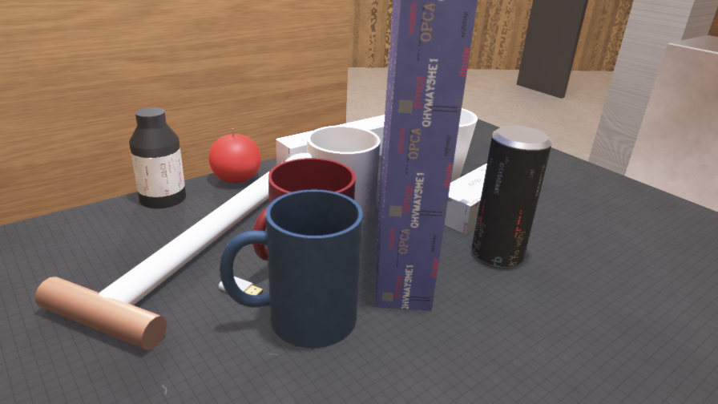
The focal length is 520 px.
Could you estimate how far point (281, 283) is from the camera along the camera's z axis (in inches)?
15.43

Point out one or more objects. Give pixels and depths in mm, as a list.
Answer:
- bottle (156, 160): 563 mm
- mug (305, 267): 376 mm
- hammer (146, 277): 447 mm
- can (510, 195): 478 mm

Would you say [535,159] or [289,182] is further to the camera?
[289,182]

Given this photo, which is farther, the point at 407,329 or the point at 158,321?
the point at 407,329

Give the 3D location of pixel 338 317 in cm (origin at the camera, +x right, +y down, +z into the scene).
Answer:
(-1.6, 9.0, 40.7)

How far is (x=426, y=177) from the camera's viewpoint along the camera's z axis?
1.303 ft

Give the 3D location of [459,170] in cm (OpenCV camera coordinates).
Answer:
(12.5, -3.9, 64.8)

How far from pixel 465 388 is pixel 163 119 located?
16.07 inches

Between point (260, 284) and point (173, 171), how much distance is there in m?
0.188

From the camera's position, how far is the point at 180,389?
37.2 cm

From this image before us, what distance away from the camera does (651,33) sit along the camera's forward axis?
1.997m

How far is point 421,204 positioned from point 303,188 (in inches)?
6.86

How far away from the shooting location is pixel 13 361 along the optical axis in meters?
0.386

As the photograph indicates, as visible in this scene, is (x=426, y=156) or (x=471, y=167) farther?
(x=471, y=167)

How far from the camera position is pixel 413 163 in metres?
0.392

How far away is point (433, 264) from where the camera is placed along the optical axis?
435mm

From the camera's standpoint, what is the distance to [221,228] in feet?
1.744

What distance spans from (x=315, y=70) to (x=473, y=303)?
30.97 inches
